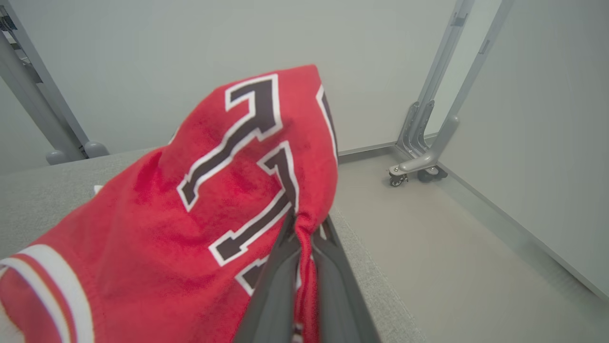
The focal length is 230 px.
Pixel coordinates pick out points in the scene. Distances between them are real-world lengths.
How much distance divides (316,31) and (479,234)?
2.420ft

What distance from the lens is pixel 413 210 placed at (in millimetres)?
760

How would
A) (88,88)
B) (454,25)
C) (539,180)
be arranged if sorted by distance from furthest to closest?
(454,25), (539,180), (88,88)

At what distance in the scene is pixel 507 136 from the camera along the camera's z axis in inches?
22.49

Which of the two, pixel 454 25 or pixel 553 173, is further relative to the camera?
pixel 454 25

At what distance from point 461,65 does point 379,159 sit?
402 mm

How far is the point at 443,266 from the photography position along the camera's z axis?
622 millimetres

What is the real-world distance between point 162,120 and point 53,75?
0.197 metres

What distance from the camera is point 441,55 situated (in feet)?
2.272

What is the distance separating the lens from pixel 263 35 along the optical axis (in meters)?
0.509

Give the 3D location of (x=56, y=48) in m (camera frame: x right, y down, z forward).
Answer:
(-0.445, -0.253, 0.397)

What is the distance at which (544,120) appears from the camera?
1.611ft

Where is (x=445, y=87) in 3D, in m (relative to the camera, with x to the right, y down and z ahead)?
(0.481, -0.342, 0.779)

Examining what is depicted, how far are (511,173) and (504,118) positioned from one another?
0.465 feet

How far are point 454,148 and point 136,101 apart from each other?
33.75 inches

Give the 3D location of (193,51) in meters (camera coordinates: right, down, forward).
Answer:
(-0.228, -0.286, 0.481)

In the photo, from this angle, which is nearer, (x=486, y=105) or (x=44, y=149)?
(x=44, y=149)

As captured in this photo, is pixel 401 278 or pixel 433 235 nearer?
pixel 401 278

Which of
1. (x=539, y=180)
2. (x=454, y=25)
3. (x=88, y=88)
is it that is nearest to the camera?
(x=88, y=88)

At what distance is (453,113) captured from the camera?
0.686 meters

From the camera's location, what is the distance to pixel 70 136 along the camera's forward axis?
49.5 centimetres

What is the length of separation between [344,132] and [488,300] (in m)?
0.605

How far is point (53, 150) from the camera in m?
0.494
